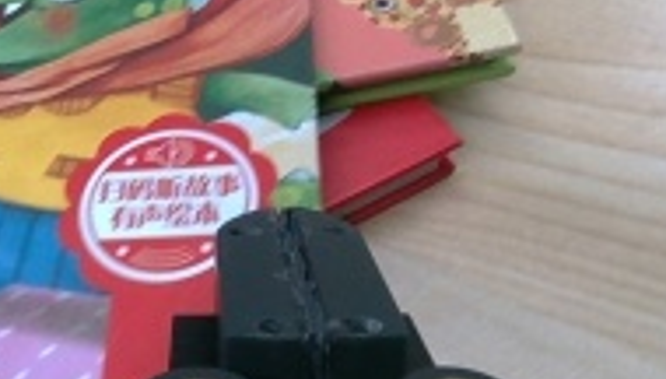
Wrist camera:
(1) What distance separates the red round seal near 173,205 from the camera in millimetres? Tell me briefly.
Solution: Estimated at 126mm.
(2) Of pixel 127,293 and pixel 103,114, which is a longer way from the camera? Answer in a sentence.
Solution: My answer is pixel 103,114.
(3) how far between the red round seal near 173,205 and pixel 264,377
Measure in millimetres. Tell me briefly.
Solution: Roughly 56mm.
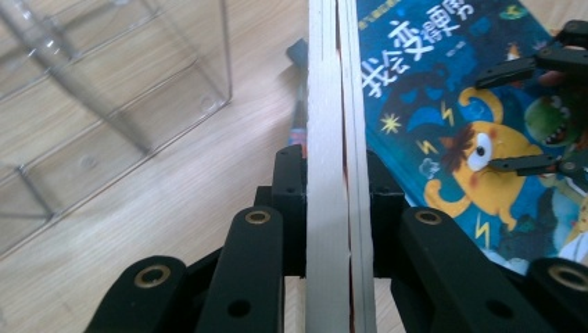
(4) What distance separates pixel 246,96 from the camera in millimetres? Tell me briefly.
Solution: Estimated at 259mm.
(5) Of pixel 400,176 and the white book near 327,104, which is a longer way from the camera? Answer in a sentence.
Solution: My answer is pixel 400,176.
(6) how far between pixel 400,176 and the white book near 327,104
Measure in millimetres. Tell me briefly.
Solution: Roughly 167mm.
